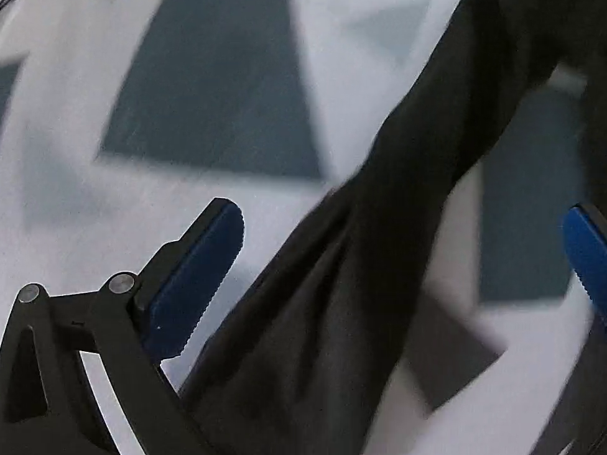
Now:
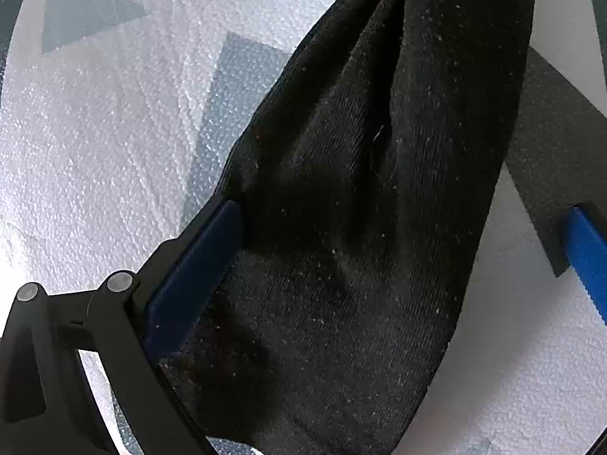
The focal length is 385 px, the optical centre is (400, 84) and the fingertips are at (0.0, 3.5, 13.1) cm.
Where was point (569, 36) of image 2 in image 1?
[456, 265]
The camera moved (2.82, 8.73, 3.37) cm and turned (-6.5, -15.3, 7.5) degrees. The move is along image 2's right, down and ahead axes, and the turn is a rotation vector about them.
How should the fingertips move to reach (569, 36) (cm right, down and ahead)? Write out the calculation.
In image 1: (456, 265)
Lens distortion: too large to triangulate
Estimated depth ~ 13.7 cm
Right of the camera ~ 6.5 cm
Down from the camera ~ -1.8 cm
From the fingertips = (right, down, depth) - fingertips = (6.5, -1.8, 13.7) - (0.0, 3.5, 13.1) = (6.5, -5.3, 0.6) cm
Would closing now pinch that exact spot? no
